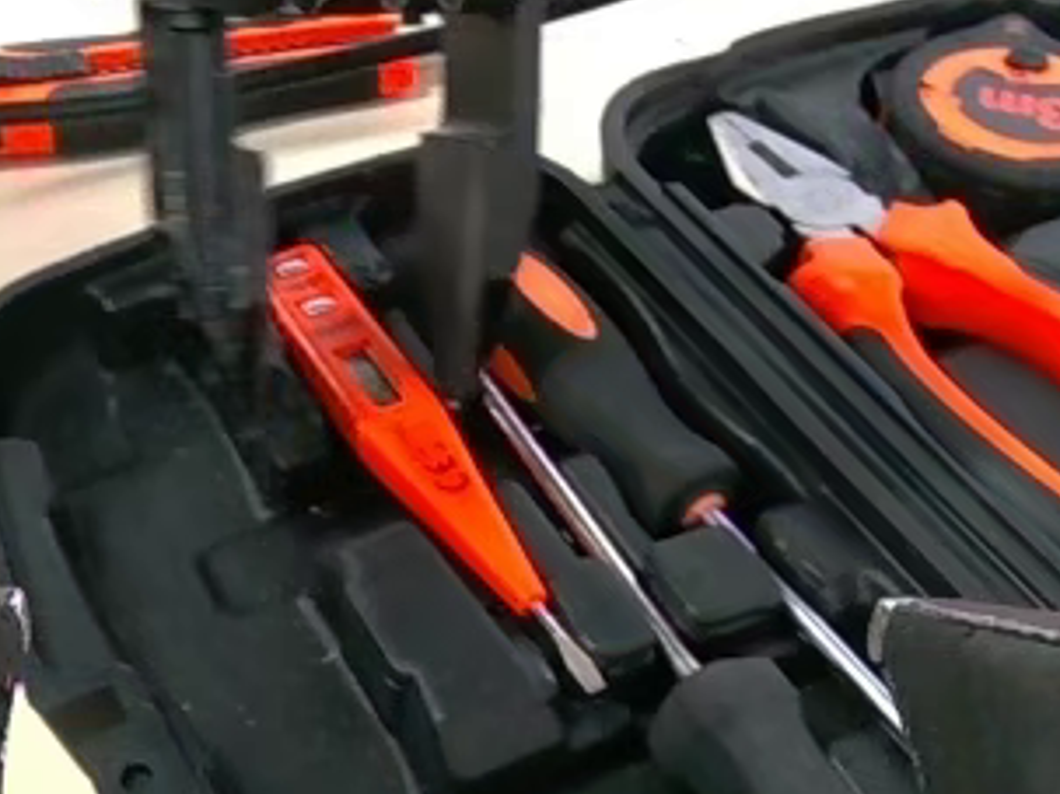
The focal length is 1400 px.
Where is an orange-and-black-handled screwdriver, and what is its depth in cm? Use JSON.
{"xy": [372, 393], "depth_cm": 25.8}
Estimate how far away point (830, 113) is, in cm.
31.2
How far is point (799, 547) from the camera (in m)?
0.236
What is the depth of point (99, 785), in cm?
20.4
